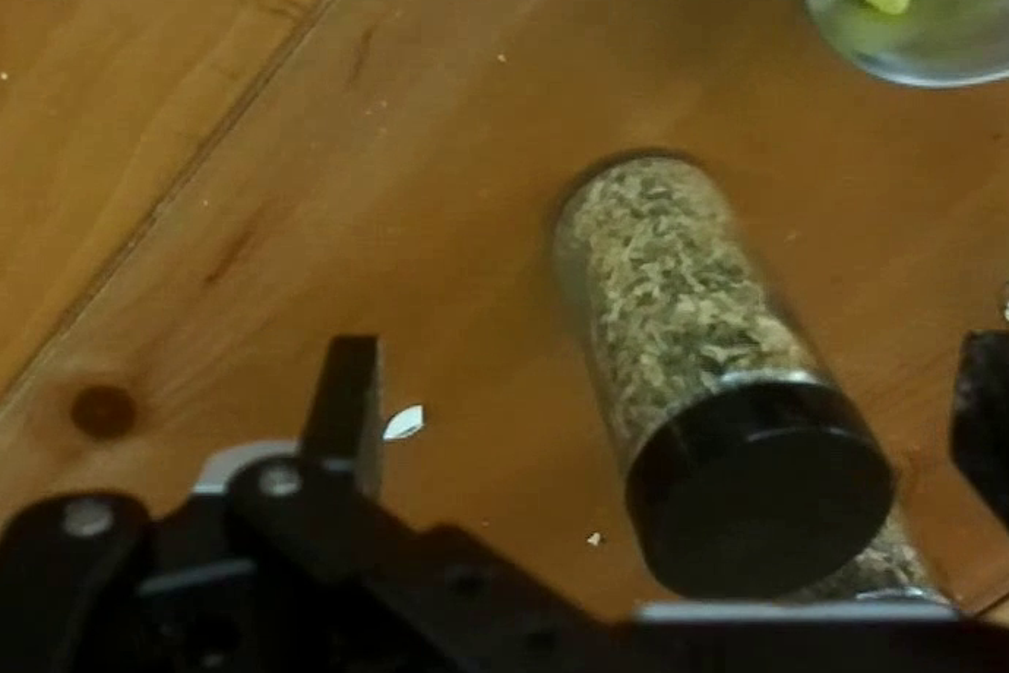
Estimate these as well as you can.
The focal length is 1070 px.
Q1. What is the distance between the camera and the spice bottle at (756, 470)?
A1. 17.7 centimetres

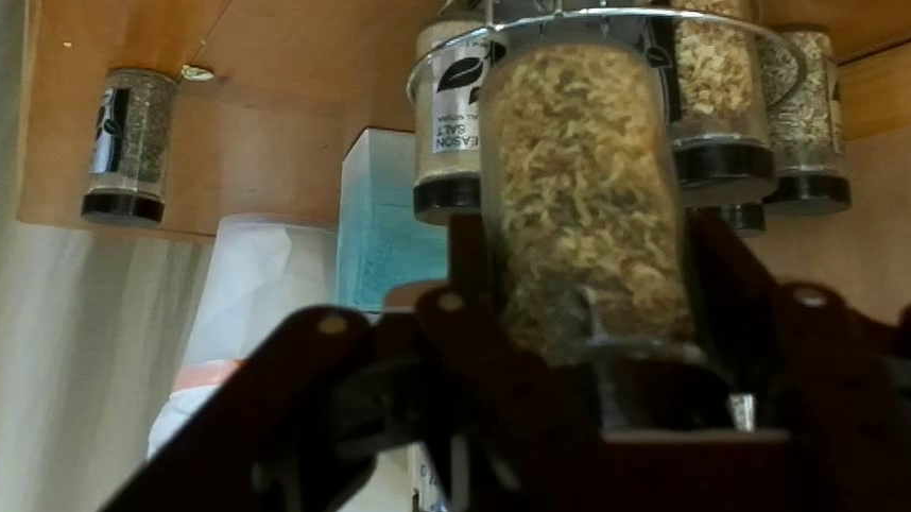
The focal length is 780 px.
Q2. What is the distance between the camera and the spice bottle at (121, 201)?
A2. 45.2 centimetres

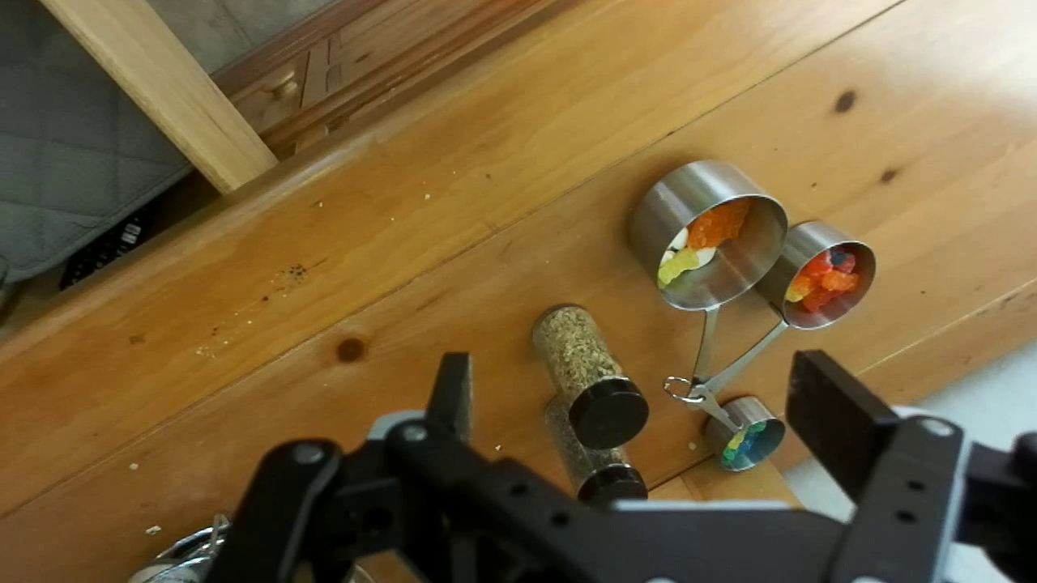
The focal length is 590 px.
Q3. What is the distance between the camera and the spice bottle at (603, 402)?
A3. 32.6 centimetres

